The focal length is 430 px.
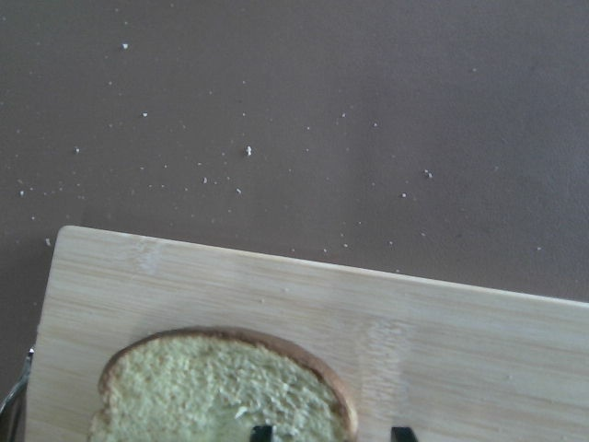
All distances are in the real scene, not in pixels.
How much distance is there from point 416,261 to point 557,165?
0.231ft

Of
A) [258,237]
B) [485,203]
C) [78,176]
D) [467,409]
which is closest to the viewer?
[467,409]

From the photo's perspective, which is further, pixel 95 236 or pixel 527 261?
pixel 95 236

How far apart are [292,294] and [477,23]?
0.482ft

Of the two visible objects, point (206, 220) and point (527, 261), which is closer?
point (527, 261)

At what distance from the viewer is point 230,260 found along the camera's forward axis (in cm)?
18.9

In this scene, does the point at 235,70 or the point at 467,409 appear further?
the point at 235,70

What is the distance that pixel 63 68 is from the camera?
0.244 m

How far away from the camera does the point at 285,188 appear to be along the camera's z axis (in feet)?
0.668

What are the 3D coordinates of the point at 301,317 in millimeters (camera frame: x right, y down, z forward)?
(2, 41, 179)

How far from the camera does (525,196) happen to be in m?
0.178

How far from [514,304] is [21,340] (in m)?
0.241

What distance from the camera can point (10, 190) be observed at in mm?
242

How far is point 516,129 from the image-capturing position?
18.2cm

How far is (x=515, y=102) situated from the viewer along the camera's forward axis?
184 millimetres

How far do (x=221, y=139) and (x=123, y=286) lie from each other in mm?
85

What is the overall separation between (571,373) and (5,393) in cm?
26.8

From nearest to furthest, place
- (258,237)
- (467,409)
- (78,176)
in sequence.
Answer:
(467,409), (258,237), (78,176)

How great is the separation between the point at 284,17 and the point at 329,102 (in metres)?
0.052

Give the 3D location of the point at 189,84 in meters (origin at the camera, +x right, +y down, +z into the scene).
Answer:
(-0.056, -0.071, 0.223)

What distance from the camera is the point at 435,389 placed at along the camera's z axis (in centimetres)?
16.4

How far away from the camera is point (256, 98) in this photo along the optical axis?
21.3cm

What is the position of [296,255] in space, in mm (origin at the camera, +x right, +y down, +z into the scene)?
(1, 17, 198)
